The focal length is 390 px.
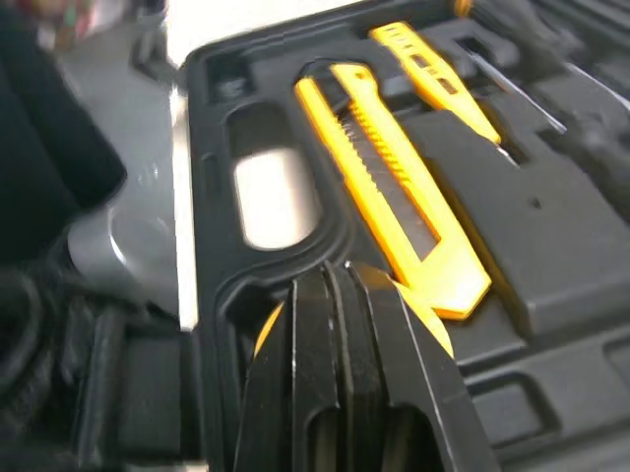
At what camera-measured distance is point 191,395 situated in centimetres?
8.5

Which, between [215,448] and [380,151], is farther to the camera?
[380,151]

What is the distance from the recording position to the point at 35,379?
19.4 cm

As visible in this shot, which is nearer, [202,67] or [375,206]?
[375,206]

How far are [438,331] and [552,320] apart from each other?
0.104ft

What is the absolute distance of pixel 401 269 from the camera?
11.3 centimetres

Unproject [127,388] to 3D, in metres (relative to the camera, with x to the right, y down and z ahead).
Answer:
(-0.040, 0.032, 0.081)

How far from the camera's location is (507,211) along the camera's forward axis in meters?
0.118

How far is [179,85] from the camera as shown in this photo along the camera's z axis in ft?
0.602

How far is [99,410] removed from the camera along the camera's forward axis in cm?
7.5

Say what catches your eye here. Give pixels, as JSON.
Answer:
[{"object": "yellow tape roll", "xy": [431, 329]}]

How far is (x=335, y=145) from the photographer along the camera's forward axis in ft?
0.488

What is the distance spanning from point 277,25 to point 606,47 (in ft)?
0.515

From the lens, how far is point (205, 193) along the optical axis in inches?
5.31

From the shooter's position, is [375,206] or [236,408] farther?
[375,206]

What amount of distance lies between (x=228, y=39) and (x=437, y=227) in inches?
6.37

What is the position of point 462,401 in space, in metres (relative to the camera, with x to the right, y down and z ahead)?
(0.023, 0.025, 0.059)

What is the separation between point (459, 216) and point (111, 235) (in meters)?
0.273
